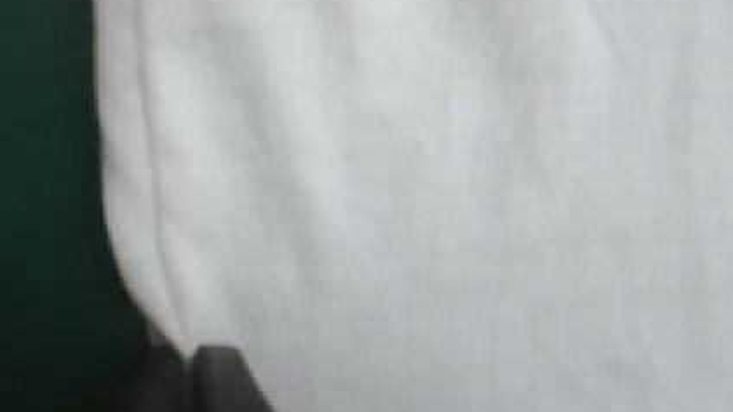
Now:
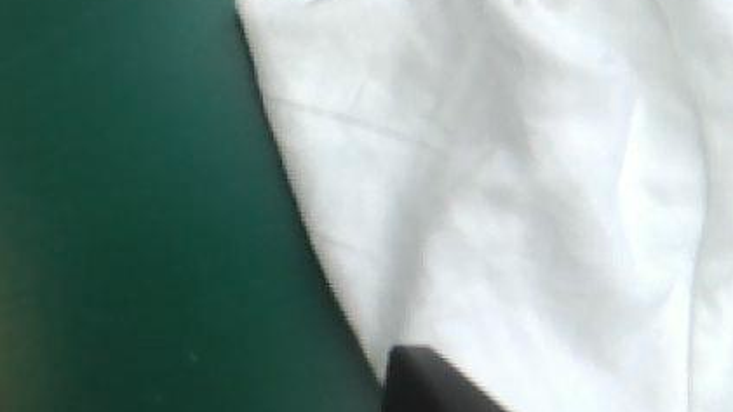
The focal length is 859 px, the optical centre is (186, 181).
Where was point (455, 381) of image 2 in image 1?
on the gripper
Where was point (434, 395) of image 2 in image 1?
on the gripper
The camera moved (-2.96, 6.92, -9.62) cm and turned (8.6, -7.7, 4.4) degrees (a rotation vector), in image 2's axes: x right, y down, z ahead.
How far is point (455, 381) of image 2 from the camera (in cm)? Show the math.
Match in image 1: it moves with the camera, so can't triangulate
Estimated depth ≈ 10.4 cm
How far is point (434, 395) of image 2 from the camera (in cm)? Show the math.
Match in image 1: it moves with the camera, so can't triangulate
Estimated depth ≈ 9.9 cm
